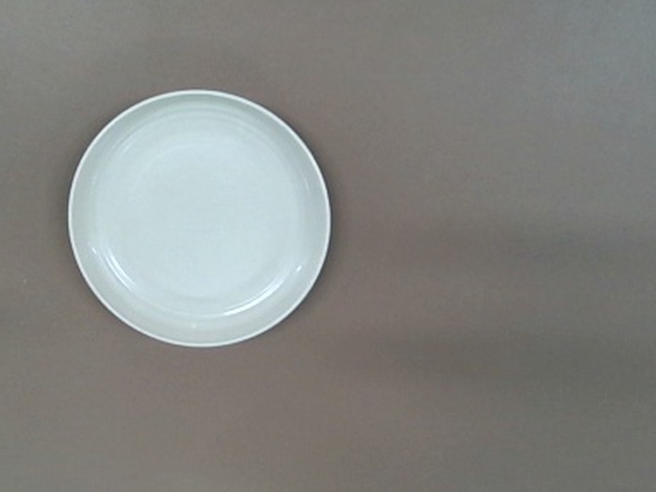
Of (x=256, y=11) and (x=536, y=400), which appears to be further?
(x=536, y=400)

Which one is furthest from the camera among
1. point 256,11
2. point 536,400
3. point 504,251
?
point 536,400

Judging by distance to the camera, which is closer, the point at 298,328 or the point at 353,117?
the point at 353,117

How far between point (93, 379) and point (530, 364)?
373 millimetres

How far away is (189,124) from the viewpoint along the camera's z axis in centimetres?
49.5

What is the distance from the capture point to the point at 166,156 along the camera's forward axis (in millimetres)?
502

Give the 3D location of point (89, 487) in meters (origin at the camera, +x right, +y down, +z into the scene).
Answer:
(-0.217, 0.221, 0.575)

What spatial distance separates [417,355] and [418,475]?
118 millimetres

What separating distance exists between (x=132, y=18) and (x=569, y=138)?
0.341 meters

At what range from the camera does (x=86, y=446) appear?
56.4cm

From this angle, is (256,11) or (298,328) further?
(298,328)

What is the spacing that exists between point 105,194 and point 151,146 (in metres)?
0.052

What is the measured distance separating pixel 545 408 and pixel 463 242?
17.1 centimetres

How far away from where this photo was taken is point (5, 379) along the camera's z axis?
0.541m

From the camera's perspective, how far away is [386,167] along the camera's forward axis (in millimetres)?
525

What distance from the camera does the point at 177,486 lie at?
58.2cm

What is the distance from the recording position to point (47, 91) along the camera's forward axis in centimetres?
48.5

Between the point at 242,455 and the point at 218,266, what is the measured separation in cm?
17.8

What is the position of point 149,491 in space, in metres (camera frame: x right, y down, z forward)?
(-0.162, 0.224, 0.581)

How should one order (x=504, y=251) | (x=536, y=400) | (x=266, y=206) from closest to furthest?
(x=266, y=206), (x=504, y=251), (x=536, y=400)

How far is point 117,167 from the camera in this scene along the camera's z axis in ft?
1.623

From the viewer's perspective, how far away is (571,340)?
578 mm

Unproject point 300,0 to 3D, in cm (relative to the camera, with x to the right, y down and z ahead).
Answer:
(-2.1, -17.7, 48.8)
